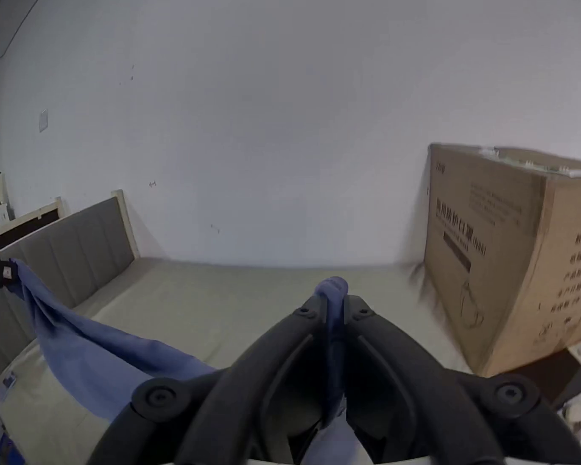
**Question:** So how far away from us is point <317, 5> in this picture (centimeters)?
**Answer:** About 62.1 cm.

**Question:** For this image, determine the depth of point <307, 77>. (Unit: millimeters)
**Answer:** About 754 mm.

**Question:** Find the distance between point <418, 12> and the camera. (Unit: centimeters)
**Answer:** About 53.9 cm.

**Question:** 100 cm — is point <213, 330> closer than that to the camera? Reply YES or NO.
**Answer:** YES.

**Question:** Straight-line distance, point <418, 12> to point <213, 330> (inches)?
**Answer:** About 52.1 in.

